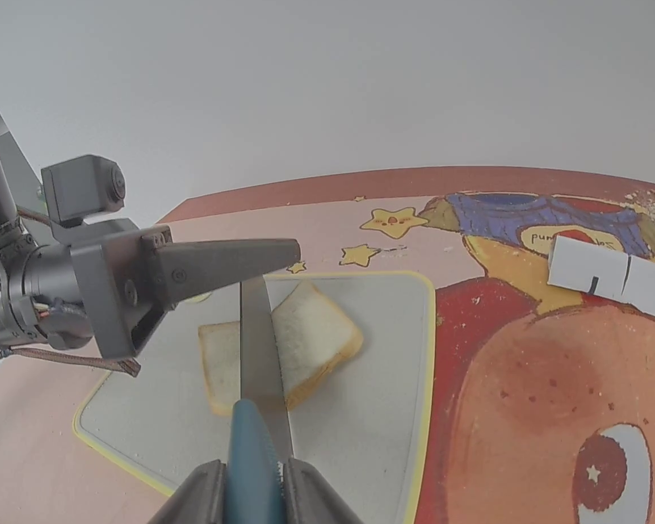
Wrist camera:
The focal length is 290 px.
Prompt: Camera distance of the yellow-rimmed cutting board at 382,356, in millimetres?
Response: 173

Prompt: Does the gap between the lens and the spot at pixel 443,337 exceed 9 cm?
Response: yes

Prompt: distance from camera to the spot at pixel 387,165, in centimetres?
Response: 43.6

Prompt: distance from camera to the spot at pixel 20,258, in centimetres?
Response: 9.9

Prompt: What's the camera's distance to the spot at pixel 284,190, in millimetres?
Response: 468

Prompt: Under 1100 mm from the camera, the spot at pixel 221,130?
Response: yes

